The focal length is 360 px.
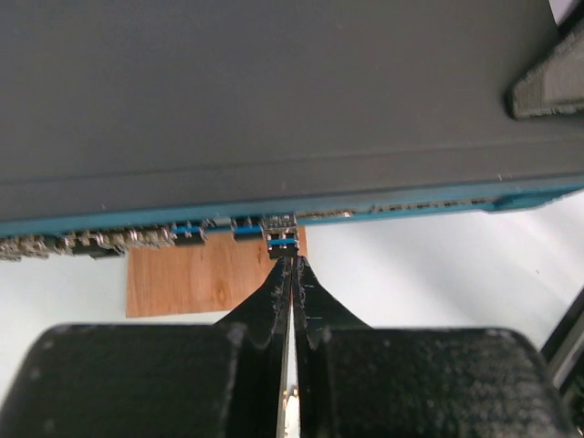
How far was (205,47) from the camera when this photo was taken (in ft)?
0.519

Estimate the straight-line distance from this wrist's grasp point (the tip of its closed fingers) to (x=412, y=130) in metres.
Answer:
0.076

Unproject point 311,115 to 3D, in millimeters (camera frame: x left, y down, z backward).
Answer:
(-7, -45, -151)

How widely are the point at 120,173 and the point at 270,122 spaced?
6.6 centimetres

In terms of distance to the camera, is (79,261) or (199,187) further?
(79,261)

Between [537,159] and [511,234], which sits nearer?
[537,159]

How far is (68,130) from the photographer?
14.9cm

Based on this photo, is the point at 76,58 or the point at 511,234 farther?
the point at 511,234

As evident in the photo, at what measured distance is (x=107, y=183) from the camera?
0.145m

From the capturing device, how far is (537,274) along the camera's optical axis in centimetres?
45.6

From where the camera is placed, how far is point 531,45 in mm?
161

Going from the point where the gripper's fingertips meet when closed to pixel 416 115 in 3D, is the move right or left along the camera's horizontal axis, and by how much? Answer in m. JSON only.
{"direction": "right", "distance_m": 0.054}

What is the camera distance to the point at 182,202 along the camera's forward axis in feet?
0.472

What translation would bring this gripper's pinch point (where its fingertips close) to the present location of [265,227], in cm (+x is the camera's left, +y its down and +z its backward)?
(1.0, -1.5, -0.1)

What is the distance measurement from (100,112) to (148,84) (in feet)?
0.077

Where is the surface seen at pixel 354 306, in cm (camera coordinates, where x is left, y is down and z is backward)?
(-7.3, 10.4, -43.9)

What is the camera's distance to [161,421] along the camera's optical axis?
29 millimetres

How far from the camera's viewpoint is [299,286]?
108mm

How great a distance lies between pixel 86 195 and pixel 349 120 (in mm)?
113

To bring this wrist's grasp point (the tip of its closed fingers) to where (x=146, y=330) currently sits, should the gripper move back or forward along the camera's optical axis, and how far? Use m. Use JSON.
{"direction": "back", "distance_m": 0.115}

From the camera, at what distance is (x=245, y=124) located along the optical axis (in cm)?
15.0

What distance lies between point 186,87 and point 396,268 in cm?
36.5

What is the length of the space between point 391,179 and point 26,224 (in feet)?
0.489

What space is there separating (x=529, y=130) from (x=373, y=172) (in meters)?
0.071

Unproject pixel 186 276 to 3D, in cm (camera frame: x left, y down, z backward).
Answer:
(13.1, 6.5, -43.1)
